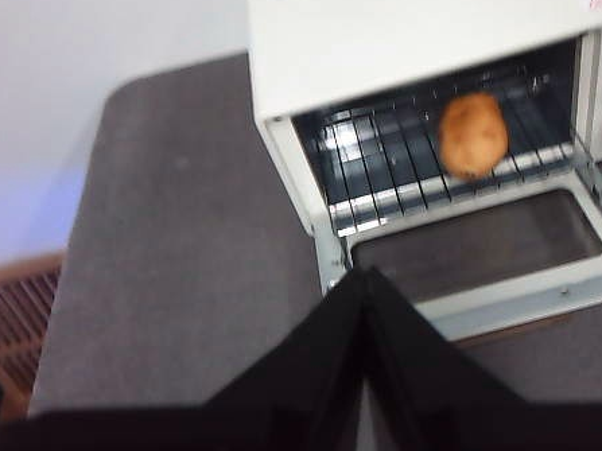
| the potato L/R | Right |
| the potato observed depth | 53.5 cm |
